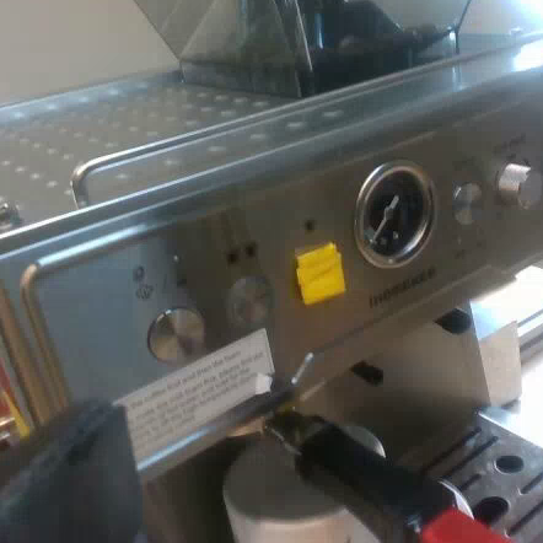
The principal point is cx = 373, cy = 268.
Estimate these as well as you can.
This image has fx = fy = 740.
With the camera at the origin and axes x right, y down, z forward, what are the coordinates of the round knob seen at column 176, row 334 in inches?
(-2.6, 0.9, 9.8)

